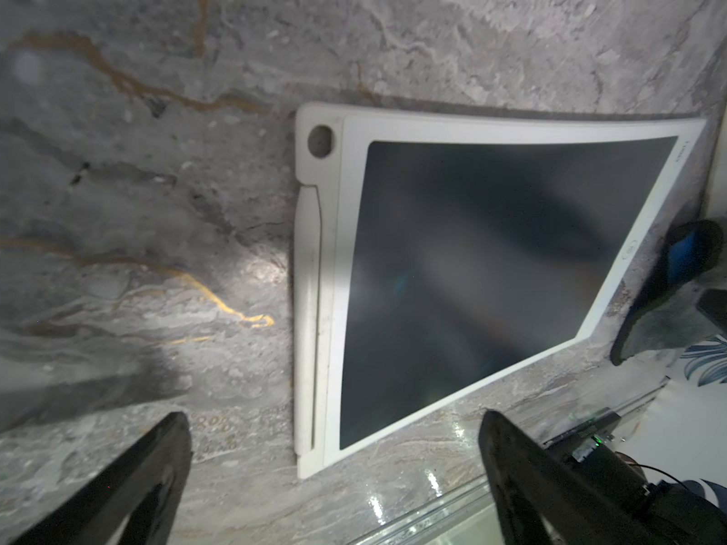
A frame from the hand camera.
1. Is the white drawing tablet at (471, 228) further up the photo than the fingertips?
Yes.
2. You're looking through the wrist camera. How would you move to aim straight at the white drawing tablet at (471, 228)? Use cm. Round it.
6 centimetres right and 4 centimetres up should do it.
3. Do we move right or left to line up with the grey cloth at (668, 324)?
Right for the grey cloth.
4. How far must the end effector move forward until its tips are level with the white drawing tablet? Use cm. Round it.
6 centimetres or so.
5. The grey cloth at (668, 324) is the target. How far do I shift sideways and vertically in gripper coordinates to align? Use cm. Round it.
In the gripper frame, pointing the fingers straight at the grey cloth at (668, 324) calls for a shift of 31 centimetres right and 9 centimetres down.
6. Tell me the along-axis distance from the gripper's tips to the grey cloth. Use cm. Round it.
Around 17 centimetres to go.
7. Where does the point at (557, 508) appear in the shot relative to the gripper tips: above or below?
The point at (557, 508) appears below the gripper tips in the shot.
